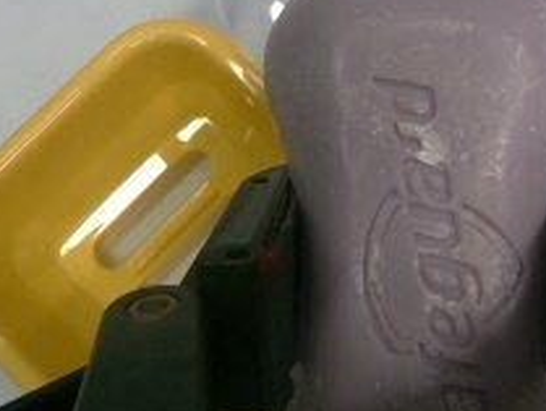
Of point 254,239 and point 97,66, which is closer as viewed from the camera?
point 254,239

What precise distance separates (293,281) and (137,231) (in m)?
0.100

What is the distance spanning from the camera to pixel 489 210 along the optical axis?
0.069 m

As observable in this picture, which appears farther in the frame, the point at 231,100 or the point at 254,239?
the point at 231,100

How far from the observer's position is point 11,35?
19.0 centimetres

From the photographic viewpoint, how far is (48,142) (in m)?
0.147

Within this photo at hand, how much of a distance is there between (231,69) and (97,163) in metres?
0.048

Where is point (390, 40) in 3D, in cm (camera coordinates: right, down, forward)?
(1.5, -2.1, 7.2)

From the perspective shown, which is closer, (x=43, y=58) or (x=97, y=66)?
(x=97, y=66)

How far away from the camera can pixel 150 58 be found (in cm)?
14.7

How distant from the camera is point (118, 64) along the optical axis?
0.144 m

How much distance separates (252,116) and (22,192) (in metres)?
0.060

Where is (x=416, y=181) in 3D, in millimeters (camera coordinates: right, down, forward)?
(18, -3, 70)

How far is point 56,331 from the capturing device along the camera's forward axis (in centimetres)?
15.7

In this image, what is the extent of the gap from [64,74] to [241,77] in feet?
0.238

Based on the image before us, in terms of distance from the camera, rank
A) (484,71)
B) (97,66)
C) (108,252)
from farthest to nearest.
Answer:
(108,252) > (97,66) > (484,71)

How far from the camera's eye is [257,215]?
0.080 meters

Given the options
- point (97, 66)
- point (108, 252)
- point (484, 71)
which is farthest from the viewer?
point (108, 252)

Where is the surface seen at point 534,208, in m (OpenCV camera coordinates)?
(0.036, 0.000, 0.073)

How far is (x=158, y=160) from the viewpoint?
0.558 ft

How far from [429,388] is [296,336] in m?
0.021

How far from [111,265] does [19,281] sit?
23 millimetres

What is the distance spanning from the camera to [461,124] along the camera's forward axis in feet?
0.228
